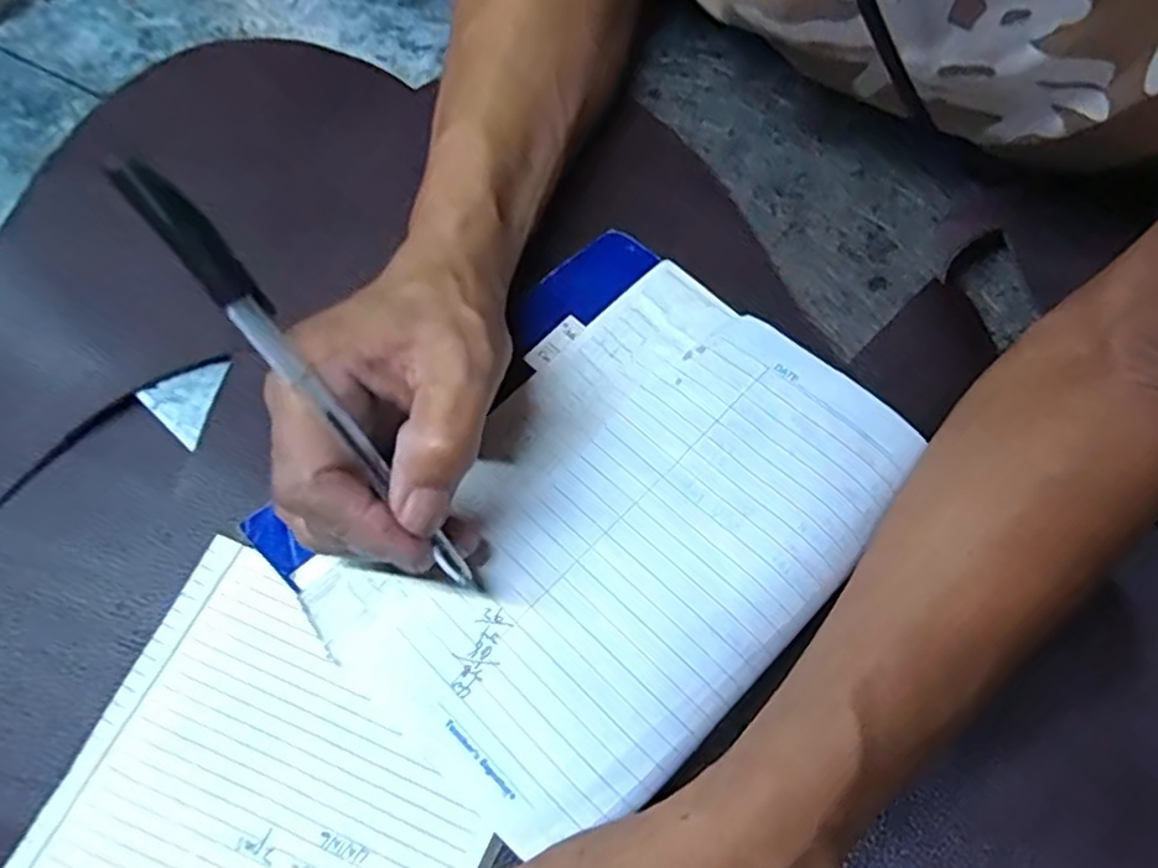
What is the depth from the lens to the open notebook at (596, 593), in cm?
28.4
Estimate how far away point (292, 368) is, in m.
0.225
